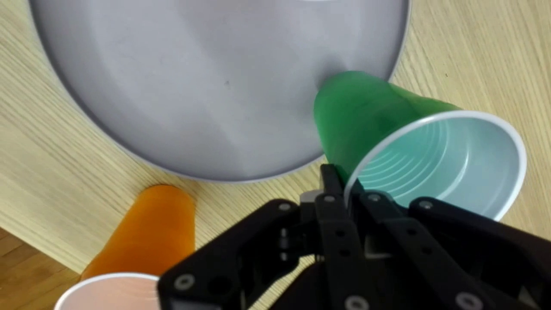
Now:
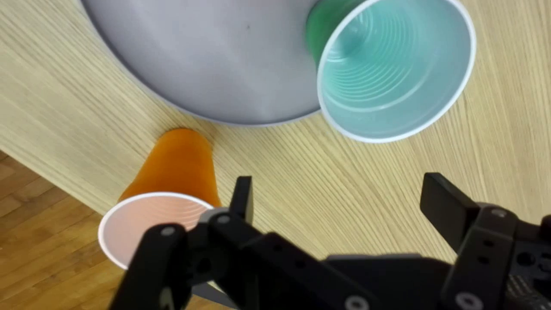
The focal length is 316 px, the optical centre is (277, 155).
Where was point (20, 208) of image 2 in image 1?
[21, 247]
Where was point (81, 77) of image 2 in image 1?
[56, 136]
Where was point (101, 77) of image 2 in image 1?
[76, 136]
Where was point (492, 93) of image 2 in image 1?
hidden
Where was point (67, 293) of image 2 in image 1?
out of view
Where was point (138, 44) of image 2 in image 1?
[113, 103]
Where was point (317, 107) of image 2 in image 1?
[309, 160]
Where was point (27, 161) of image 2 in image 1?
[1, 221]
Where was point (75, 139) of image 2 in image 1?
[51, 198]
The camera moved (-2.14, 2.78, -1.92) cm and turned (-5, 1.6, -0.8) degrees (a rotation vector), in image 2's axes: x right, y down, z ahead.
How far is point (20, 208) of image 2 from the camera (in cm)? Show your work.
Same point in image 1: (21, 247)
Lens distortion: small
Corrected for the turn = (21, 247) rotated by (5, -1.6, 0.8) degrees = (11, 216)
Shift in x = 11 - 20 = -9 px, too small to triangulate
Depth ~ 128.2 cm
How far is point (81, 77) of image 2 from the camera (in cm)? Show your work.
Same point in image 1: (56, 136)
Lens distortion: small
Corrected for the turn = (56, 136) rotated by (5, -1.6, 0.8) degrees = (41, 104)
Shift in x = 41 - 81 = -40 px
Pixels from centre = 41 - 277 = -236 px
Depth = (focal length * move right - pixels from centre * move ahead) / shift = (316 * (-2.14) - (-236) * (-1.92)) / (-40) = (-676.24 - 453.12) / (-40) = -1129.36 / (-40) = 28.2 cm
